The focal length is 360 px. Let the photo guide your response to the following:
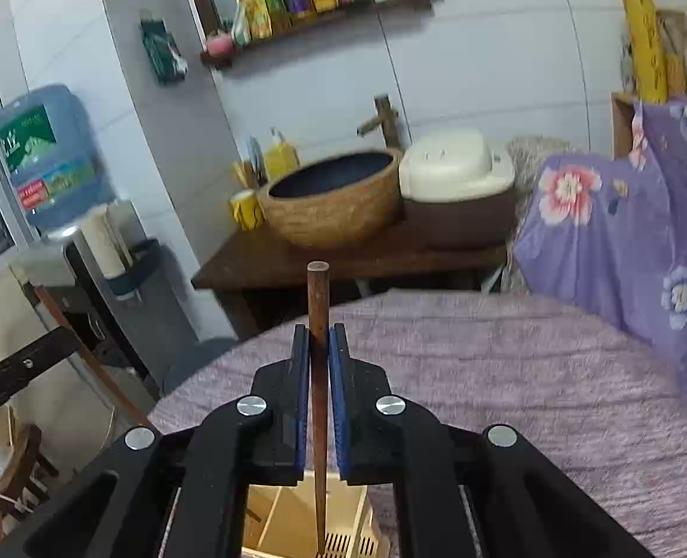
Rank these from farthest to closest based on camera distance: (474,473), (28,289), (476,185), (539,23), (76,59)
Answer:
(28,289), (539,23), (76,59), (476,185), (474,473)

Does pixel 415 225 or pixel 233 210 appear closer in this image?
pixel 415 225

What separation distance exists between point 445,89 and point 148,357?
3.857 feet

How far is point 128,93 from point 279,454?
0.97 metres

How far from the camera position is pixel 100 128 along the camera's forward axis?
0.78 m

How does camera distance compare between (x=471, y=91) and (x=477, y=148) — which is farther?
(x=471, y=91)

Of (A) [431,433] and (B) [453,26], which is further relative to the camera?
(B) [453,26]

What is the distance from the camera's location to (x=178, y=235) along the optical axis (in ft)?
3.05

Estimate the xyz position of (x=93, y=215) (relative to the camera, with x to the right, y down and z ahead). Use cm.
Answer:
(-58.7, -13.6, 69.7)

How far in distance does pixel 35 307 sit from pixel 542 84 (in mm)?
1703

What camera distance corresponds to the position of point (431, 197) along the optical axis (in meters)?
0.63

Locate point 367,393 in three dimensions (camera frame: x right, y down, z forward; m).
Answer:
(0.006, 0.029, 0.090)

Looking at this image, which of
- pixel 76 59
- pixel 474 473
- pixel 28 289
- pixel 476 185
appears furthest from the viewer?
pixel 28 289

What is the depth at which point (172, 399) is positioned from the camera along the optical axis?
535 mm

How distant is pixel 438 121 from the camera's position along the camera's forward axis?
0.99 m

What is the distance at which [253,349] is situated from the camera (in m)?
0.61

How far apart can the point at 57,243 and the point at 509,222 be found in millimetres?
1060

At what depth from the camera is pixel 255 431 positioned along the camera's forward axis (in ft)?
0.25

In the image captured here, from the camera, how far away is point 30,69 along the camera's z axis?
2.296 ft

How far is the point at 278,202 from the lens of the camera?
0.79 m

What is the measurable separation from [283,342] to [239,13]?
3.042 ft

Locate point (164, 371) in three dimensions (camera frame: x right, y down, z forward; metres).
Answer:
(-0.545, 0.299, 1.002)

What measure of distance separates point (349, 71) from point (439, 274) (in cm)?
66.3
